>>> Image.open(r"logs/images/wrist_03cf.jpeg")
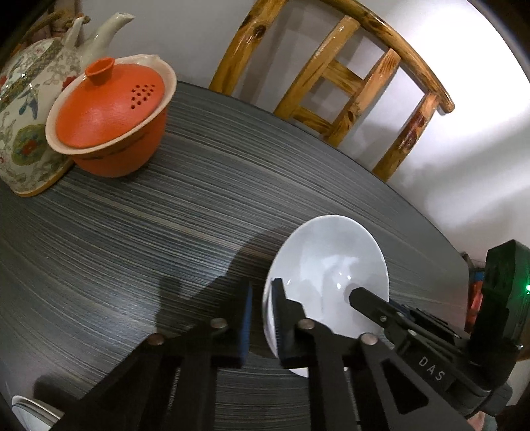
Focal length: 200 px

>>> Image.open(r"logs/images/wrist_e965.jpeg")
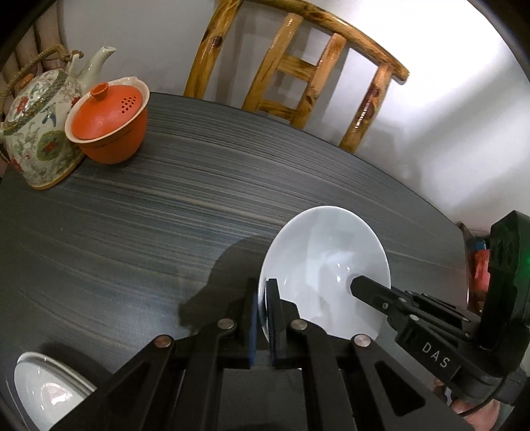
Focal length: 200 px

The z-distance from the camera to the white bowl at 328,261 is 164 millimetres.
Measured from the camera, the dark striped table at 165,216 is 182 millimetres away.
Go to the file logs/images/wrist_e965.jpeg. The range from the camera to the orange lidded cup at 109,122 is 115 millimetres.
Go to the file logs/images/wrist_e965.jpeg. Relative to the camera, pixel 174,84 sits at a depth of 400 millimetres.
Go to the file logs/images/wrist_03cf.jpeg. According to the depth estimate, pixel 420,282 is 252 millimetres from the camera.
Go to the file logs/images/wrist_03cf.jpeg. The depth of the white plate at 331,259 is 159 millimetres.
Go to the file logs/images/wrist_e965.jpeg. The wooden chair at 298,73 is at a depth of 290 millimetres.
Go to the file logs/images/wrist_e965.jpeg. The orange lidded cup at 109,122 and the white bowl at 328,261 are 220 millimetres apart.
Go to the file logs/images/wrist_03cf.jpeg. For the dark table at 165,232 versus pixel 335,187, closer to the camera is the dark table at 165,232.
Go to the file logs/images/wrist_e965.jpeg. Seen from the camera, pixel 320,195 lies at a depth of 250 millimetres.
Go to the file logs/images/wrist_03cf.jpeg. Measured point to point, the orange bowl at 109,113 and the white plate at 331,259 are 183 millimetres apart.
